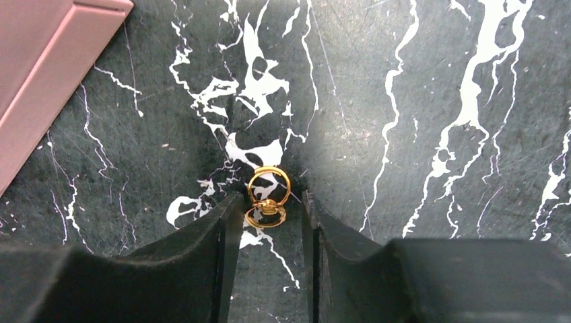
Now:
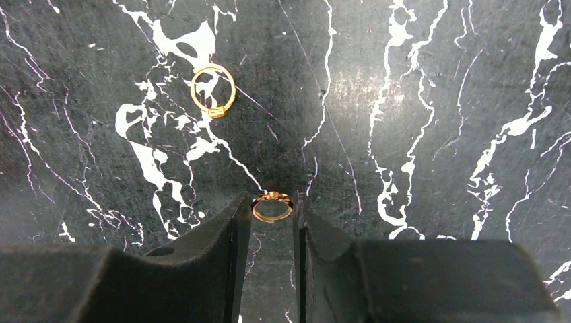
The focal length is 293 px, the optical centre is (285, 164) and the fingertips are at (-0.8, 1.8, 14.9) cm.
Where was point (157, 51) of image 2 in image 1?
[226, 157]
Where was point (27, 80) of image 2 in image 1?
[90, 166]
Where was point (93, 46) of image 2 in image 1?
[165, 146]
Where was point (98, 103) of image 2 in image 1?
[155, 193]
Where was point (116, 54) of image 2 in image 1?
[186, 155]
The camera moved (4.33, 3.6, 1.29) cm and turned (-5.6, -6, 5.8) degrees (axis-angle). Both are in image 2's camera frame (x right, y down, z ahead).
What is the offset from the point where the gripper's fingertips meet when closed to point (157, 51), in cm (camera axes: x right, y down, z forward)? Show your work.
In image 1: (226, 157)
Lens distortion: small
With the camera's turn undone = (226, 157) rotated by (5.6, 6, -5.8) degrees = (255, 133)
Parallax in x = 255 - 157 = 98 px
Pixels from centre = 255 - 285 = -30 px
Depth = (focal length * move right - pixels from centre * move ahead) / parallax = (293 * 4.33 - (-30) * 1.29) / 98 = (1268.69 - (-38.7)) / 98 = 1307.39 / 98 = 13.3 cm
Right of the camera = (x - centre x) * depth / focal length = (157 - 285) * 13.3 / 293 = -5.8 cm
Down from the camera = (y - centre y) * depth / focal length = (51 - 164) * 13.3 / 293 = -5.1 cm
From the fingertips = (right, down, depth) - fingertips = (-5.8, -5.1, 13.3) - (-0.8, 1.8, 14.9) = (-5.0, -6.9, -1.6) cm
Between the fingers? no
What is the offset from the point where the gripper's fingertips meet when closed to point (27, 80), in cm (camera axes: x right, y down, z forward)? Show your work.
In image 1: (90, 166)
Lens distortion: small
With the camera's turn undone = (90, 166) rotated by (5.6, 6, -5.8) degrees = (131, 155)
Parallax in x = 131 - 27 = 104 px
Pixels from centre = 131 - 285 = -154 px
Depth = (focal length * move right - pixels from centre * move ahead) / parallax = (293 * 4.33 - (-154) * 1.29) / 104 = (1268.69 - (-198.66)) / 104 = 1467.35 / 104 = 14.1 cm
Right of the camera ~ -12.6 cm
Down from the camera ~ -4.1 cm
From the fingertips = (right, down, depth) - fingertips = (-12.6, -4.1, 14.1) - (-0.8, 1.8, 14.9) = (-11.8, -5.9, -0.8) cm
Between the fingers? no
